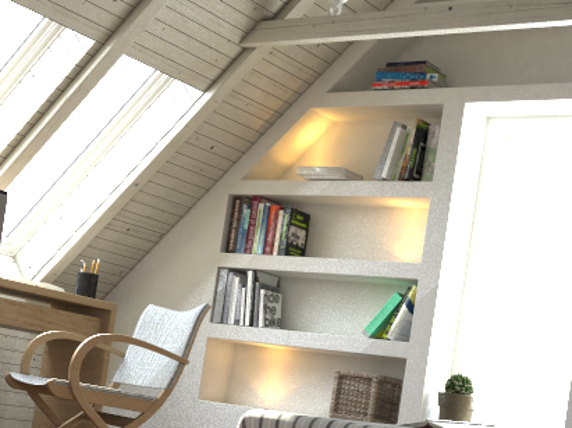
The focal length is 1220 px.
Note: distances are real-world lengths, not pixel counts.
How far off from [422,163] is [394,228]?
0.34 meters

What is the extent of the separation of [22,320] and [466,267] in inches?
71.2

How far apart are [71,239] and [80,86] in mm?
936

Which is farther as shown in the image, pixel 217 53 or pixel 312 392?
pixel 312 392

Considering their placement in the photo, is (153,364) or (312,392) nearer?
(153,364)

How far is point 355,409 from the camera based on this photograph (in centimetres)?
492

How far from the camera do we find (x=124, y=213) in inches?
215

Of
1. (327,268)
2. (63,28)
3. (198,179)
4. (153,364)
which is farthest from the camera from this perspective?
(198,179)

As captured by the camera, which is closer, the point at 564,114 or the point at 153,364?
the point at 153,364

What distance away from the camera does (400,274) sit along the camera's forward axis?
4.98 meters

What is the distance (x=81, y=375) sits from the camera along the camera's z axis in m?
5.21

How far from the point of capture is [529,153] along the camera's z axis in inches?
204

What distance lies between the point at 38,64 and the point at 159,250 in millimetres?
1264

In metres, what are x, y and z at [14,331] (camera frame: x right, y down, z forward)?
(-1.22, 0.53, 5.46)

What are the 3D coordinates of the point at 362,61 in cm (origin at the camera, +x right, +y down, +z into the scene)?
(32, -64, 535)

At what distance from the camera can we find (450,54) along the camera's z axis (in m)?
5.31

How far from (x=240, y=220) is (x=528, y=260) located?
4.28ft

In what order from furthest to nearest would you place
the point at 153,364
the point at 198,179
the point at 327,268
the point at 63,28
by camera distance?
the point at 198,179 > the point at 327,268 > the point at 63,28 > the point at 153,364

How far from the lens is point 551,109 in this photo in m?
4.88

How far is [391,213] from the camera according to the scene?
5.30 metres

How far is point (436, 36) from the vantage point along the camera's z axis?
5.37m

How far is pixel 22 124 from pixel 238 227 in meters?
1.18

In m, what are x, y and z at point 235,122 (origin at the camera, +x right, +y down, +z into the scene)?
(-0.22, -0.38, 5.38)
